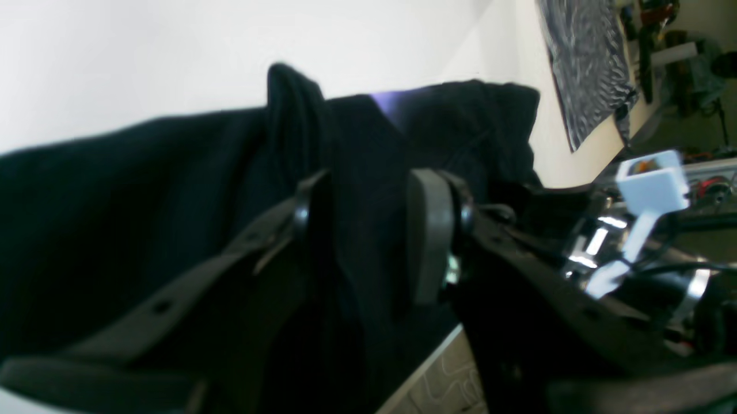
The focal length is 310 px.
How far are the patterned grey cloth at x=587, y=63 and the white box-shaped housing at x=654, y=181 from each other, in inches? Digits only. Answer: 18.5
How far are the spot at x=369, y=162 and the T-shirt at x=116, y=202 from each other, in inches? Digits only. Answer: 5.6
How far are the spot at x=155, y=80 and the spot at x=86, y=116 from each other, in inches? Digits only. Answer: 1.3
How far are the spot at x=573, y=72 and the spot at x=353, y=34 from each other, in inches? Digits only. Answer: 17.7
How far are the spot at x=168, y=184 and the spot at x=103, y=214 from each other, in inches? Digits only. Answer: 1.1
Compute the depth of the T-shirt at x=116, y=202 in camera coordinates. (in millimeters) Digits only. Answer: 136
